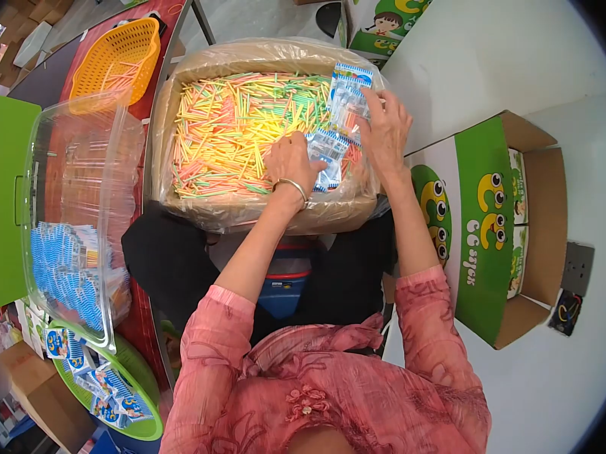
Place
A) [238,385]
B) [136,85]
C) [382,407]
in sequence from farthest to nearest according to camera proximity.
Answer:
[136,85]
[238,385]
[382,407]

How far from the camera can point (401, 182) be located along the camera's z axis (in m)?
0.33

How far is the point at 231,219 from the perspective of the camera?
0.39m

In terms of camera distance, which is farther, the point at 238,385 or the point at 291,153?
the point at 291,153

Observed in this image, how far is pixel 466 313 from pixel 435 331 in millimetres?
84

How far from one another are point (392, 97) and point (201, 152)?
1.178 ft

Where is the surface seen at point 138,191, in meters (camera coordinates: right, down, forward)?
(-0.315, -0.069, 0.369)

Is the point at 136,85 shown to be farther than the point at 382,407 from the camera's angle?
Yes

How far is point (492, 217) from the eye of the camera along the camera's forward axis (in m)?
0.23

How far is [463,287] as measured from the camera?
0.29 meters

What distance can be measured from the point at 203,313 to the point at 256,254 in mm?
106

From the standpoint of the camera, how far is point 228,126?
1.383ft

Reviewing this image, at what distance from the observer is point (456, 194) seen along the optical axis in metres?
0.31

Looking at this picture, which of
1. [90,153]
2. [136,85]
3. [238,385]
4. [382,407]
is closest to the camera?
[382,407]

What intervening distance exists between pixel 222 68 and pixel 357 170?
329 millimetres

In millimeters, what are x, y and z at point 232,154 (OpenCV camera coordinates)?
(-136, -140, 424)

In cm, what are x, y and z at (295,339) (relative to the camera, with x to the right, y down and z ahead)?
(-1.1, 19.6, 37.6)

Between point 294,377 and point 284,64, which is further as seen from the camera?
point 284,64

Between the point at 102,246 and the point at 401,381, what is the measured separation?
0.45m

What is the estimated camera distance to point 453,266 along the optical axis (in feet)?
1.07

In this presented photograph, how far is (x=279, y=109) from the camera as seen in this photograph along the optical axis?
16.79 inches

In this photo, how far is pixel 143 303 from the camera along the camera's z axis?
0.39 meters

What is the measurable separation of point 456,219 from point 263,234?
300 mm
